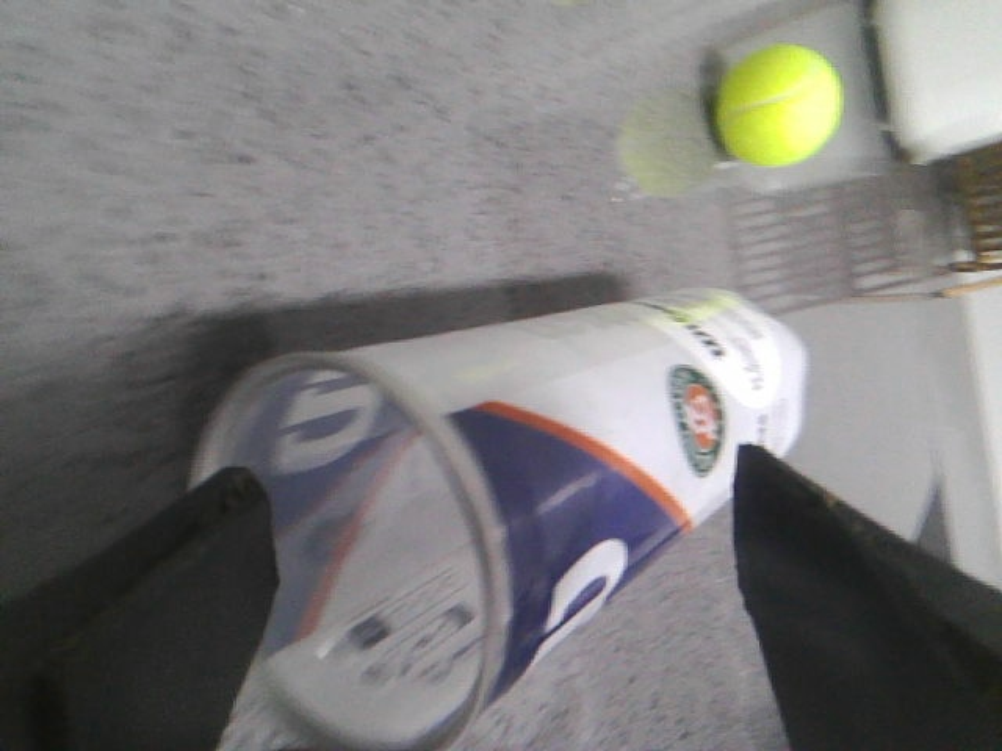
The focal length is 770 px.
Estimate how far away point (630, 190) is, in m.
0.33
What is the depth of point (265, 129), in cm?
18.3
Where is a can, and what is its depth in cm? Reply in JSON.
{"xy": [472, 484], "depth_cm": 11.6}
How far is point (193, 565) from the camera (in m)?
0.09
